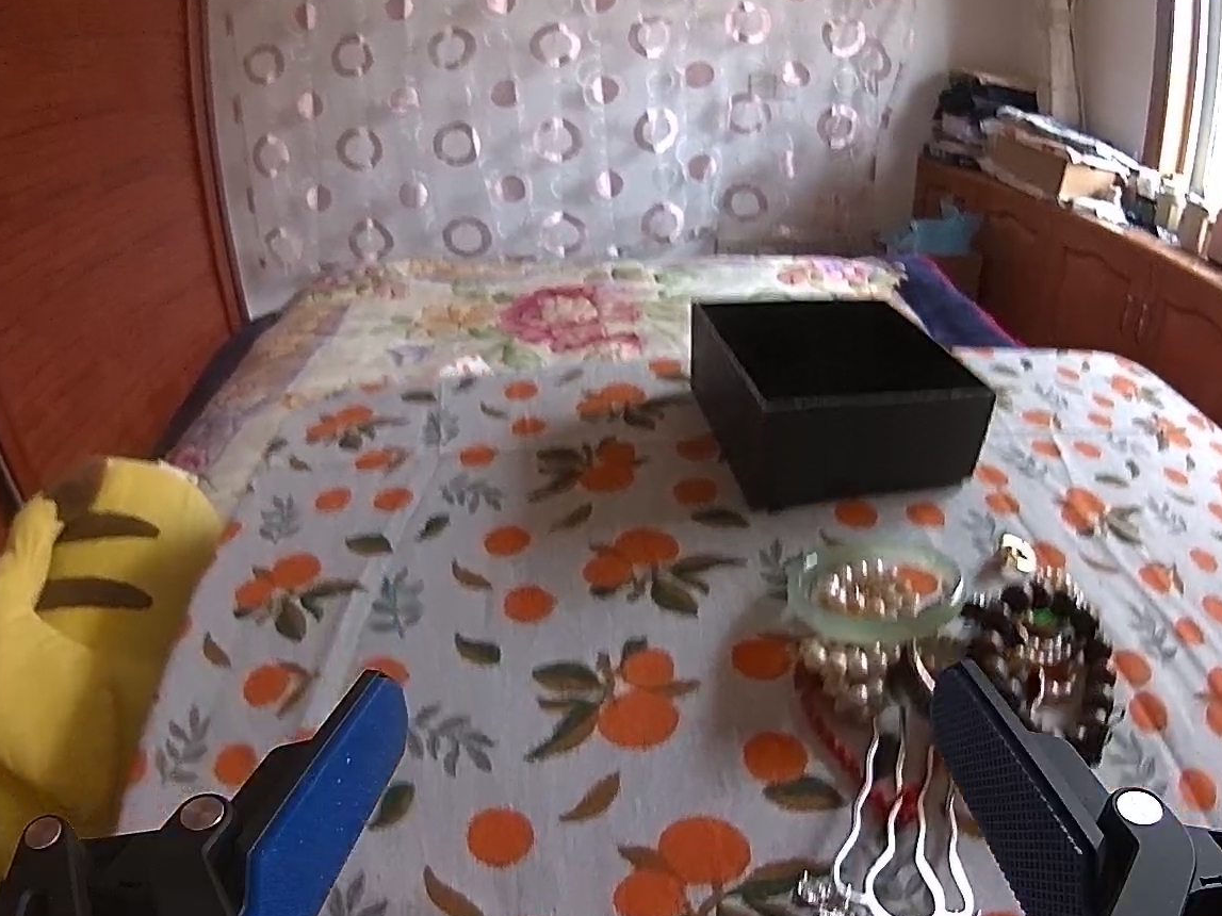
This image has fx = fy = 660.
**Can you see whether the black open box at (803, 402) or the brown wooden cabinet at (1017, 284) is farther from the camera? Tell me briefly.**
The brown wooden cabinet is more distant.

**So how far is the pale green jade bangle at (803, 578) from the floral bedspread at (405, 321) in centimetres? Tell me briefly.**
It comes to 110.1 cm.

